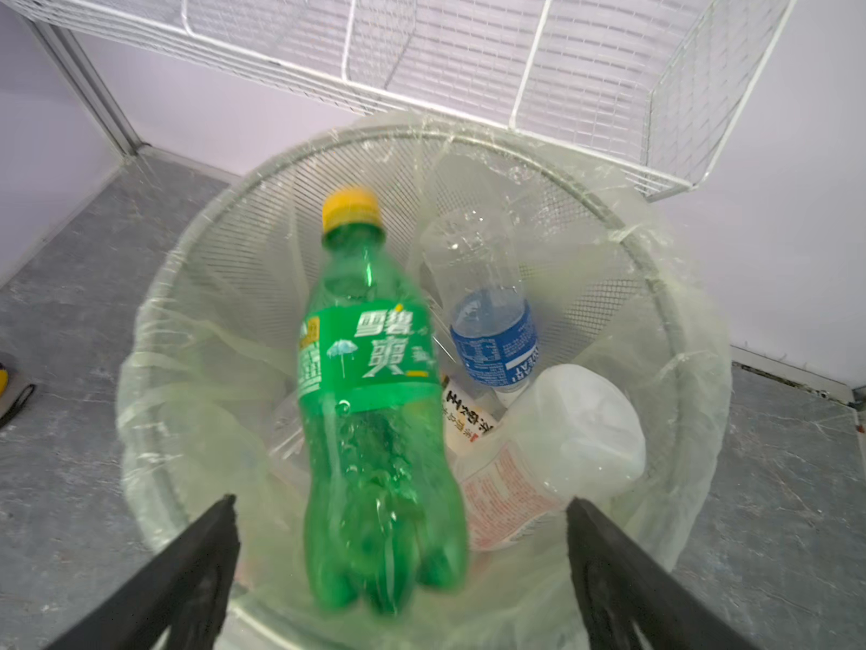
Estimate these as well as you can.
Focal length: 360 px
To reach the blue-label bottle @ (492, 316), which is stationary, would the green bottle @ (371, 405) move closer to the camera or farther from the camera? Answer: farther
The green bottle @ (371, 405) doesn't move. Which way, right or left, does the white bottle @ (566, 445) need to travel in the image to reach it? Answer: left
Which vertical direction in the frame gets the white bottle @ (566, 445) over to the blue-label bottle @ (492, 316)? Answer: up
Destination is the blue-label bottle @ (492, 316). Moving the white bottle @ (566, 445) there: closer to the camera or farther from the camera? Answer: farther
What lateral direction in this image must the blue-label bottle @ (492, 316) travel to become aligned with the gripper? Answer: left
